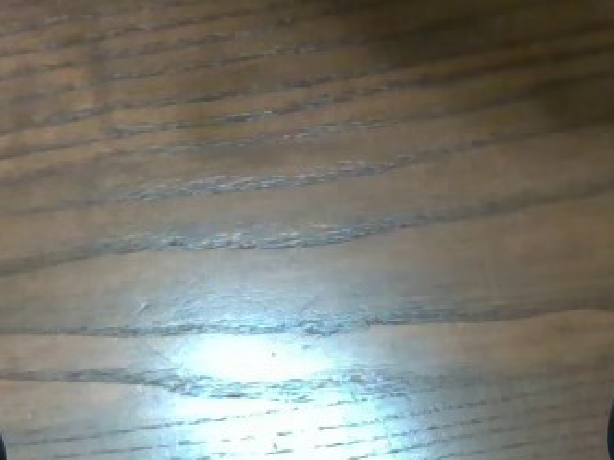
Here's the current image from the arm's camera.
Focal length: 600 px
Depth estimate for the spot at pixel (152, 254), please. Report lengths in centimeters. 16.5
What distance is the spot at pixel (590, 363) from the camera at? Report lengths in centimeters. 16.7
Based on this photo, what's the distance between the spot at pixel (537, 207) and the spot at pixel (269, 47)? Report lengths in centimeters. 8.1
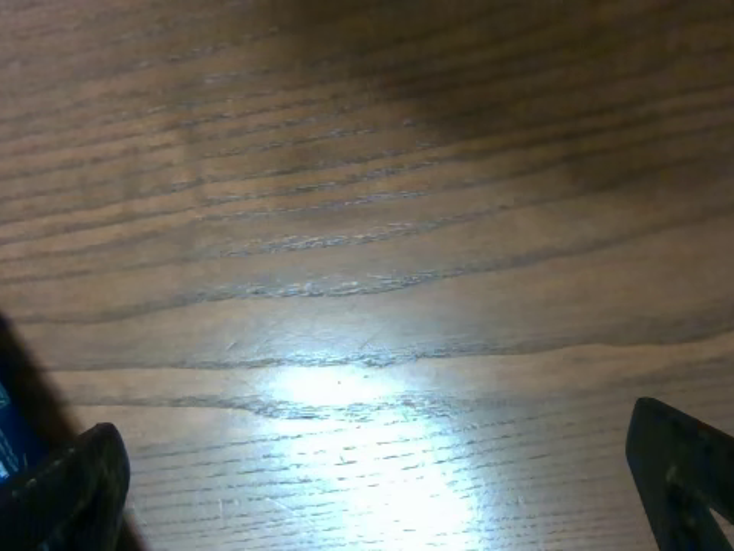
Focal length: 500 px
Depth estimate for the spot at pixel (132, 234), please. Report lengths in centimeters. 16.4
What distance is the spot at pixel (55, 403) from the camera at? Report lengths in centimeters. 18.1
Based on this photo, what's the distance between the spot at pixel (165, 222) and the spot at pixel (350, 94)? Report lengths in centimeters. 7.3
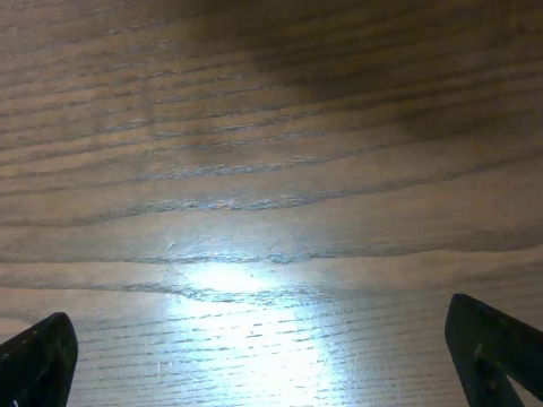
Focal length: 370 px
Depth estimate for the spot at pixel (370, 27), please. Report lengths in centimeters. 14.4
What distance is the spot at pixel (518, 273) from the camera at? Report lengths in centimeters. 16.6
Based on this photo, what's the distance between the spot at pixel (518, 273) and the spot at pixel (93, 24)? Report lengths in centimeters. 21.0
